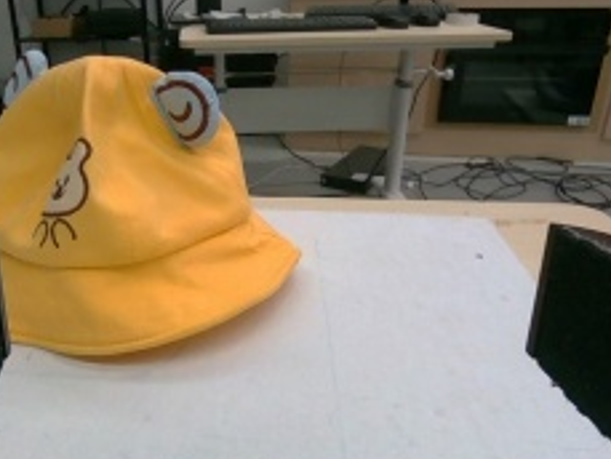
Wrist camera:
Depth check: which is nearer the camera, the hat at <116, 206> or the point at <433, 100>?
hat at <116, 206>
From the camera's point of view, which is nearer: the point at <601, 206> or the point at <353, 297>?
point at <353, 297>
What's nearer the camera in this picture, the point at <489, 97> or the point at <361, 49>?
point at <361, 49>
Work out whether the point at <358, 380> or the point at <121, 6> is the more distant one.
point at <121, 6>
